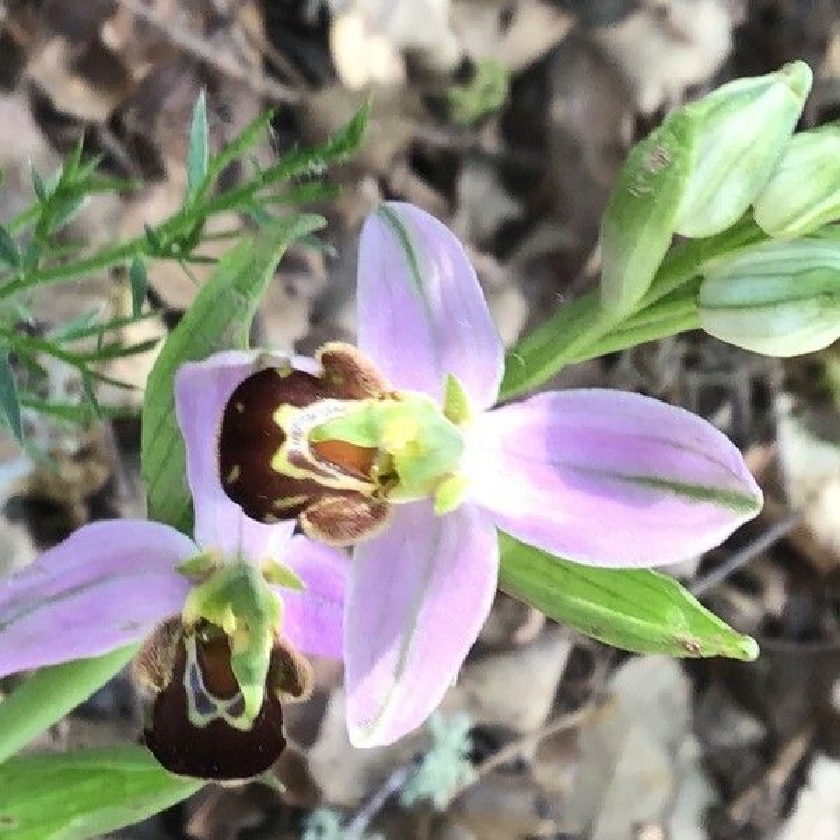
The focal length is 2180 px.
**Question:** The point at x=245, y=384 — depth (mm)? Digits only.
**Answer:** 107

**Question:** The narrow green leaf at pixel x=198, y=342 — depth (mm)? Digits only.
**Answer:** 114

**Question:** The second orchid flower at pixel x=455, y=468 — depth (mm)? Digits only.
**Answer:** 108

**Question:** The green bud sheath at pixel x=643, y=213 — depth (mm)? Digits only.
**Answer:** 102

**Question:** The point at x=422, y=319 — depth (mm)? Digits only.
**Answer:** 109

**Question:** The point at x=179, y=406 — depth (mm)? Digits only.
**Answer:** 113

